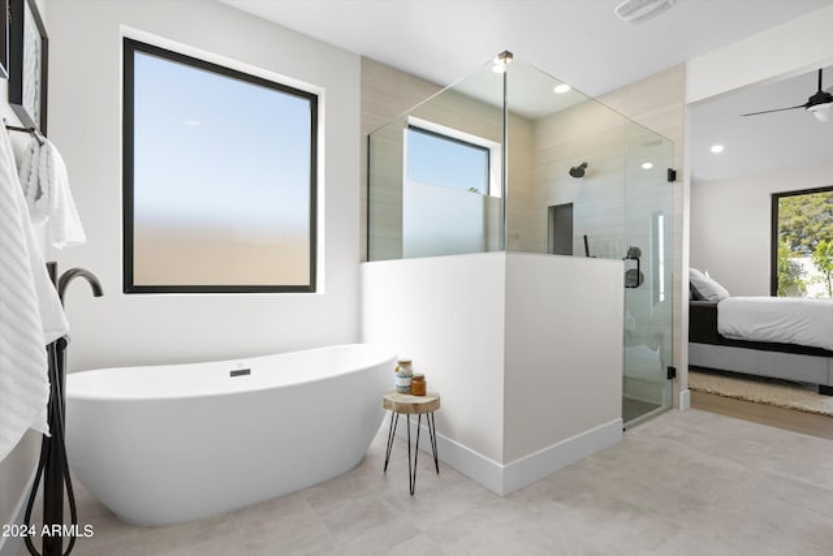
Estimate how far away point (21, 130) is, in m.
1.442
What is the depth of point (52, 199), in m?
1.490
